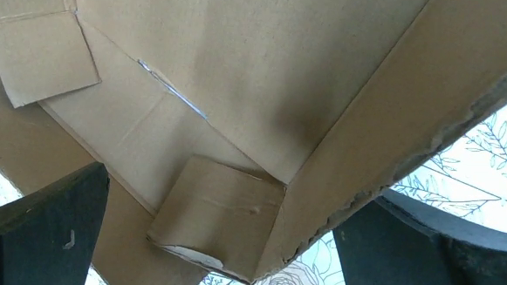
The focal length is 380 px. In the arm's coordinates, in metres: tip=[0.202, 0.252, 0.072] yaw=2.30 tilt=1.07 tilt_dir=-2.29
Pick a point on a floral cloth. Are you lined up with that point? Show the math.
Floral cloth: pixel (502, 179)
Where the gripper would land, going straight down: (243, 176)
Gap right in the picture ≈ 0.131 m
Gap up in the picture ≈ -0.004 m
Picture right, in the arm's axes = (cos(yaw), sin(yaw)) = (cos(2.30), sin(2.30)) = (-0.666, 0.746)
Picture up, in the arm's axes = (-sin(yaw), cos(yaw)) = (-0.746, -0.666)
Move = gap right · picture right + gap up · picture up = 0.131 · (-0.666, 0.746) + (-0.004) · (-0.746, -0.666) = (-0.084, 0.100) m
Target = tip + move = (0.202, 0.252) + (-0.084, 0.100) = (0.118, 0.352) m
Distance to move = √((-0.084)² + 0.100²) = 0.131 m
Lined up (within 0.02 m)? 0.131 ≥ 0.02, so no
